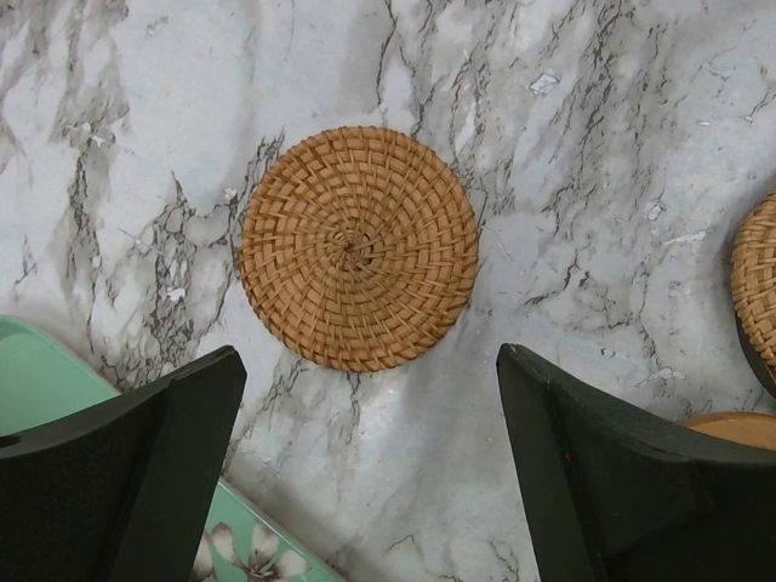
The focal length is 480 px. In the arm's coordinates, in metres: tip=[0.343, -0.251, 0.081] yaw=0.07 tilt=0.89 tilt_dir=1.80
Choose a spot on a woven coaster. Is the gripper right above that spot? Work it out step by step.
Woven coaster: at (359, 247)
Spot straight below the gripper: (400, 339)
Error right in the image ~ -0.018 m
Error up in the image ~ 0.040 m
Image right, in the arm's axes = (cos(yaw), sin(yaw)) = (cos(0.07), sin(0.07)) = (0.998, 0.070)
Image up, in the arm's axes = (-sin(yaw), cos(yaw)) = (-0.070, 0.998)
Move = error right * image right + error up * image up = -0.018 * (0.998, 0.070) + 0.040 * (-0.070, 0.998) = (-0.021, 0.039) m
Target = tip + move = (0.343, -0.251) + (-0.021, 0.039) = (0.322, -0.212) m
Length of the move = sqrt((-0.021)**2 + 0.039**2) = 0.044 m
Lined up (within 0.02 m)? 0.044 >= 0.02, so no
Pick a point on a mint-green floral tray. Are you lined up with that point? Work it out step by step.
Mint-green floral tray: at (244, 548)
Spot straight below the gripper: (400, 339)
Error right in the image ~ -0.077 m
Error up in the image ~ -0.102 m
Image right, in the arm's axes = (cos(yaw), sin(yaw)) = (cos(0.07), sin(0.07)) = (0.998, 0.070)
Image up, in the arm's axes = (-sin(yaw), cos(yaw)) = (-0.070, 0.998)
Move = error right * image right + error up * image up = -0.077 * (0.998, 0.070) + (-0.102) * (-0.070, 0.998) = (-0.070, -0.107) m
Target = tip + move = (0.343, -0.251) + (-0.070, -0.107) = (0.273, -0.358) m
Length of the move = sqrt((-0.070)**2 + (-0.107)**2) = 0.128 m
Lined up (within 0.02 m)? 0.128 >= 0.02, so no
